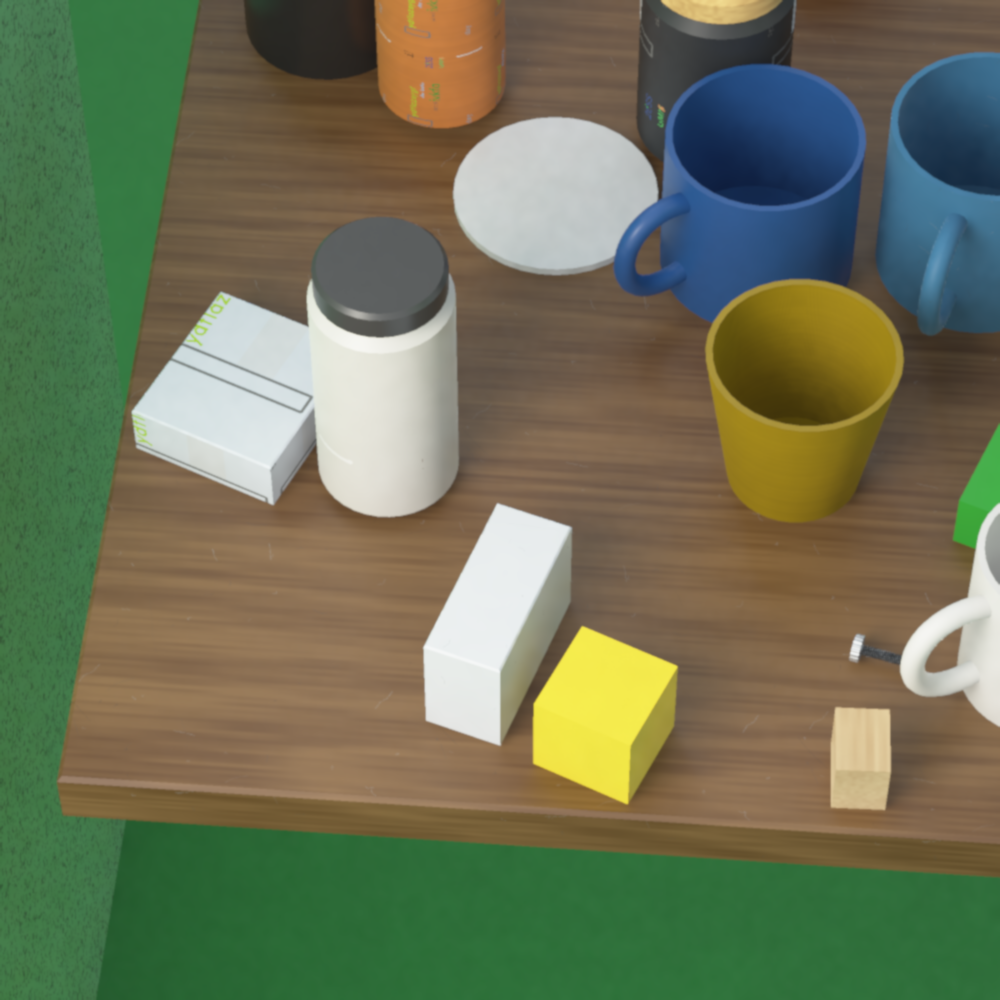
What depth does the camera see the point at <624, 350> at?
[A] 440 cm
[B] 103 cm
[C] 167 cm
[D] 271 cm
[C] 167 cm
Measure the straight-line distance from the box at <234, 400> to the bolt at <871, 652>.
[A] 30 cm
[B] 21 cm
[A] 30 cm
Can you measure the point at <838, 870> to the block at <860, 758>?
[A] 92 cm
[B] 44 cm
[A] 92 cm
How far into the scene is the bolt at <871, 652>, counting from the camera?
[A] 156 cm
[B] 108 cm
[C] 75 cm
[A] 156 cm
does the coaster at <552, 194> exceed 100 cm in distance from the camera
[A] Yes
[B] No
[A] Yes
